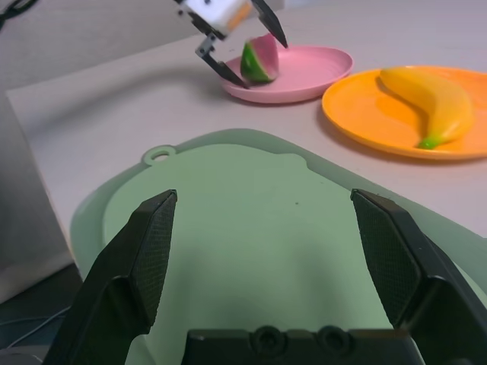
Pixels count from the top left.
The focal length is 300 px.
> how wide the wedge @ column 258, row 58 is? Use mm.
It's about 56 millimetres across.
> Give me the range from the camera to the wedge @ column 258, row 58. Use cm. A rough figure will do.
Roughly 40 centimetres from the viewpoint.
